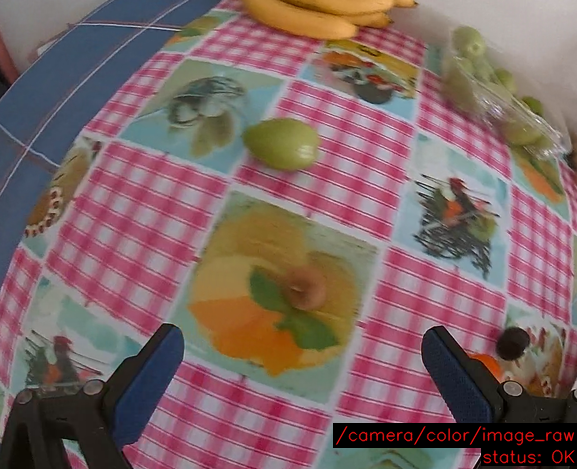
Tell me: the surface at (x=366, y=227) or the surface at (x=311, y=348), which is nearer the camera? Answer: the surface at (x=311, y=348)
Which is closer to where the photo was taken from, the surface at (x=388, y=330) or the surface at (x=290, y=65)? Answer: the surface at (x=388, y=330)
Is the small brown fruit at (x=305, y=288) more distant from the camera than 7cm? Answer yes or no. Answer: yes
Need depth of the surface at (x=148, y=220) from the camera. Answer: 19.0cm
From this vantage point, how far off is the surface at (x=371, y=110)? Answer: 23.9cm
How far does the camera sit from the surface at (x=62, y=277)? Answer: 16.8cm
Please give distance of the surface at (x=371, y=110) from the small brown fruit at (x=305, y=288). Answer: 17.7cm
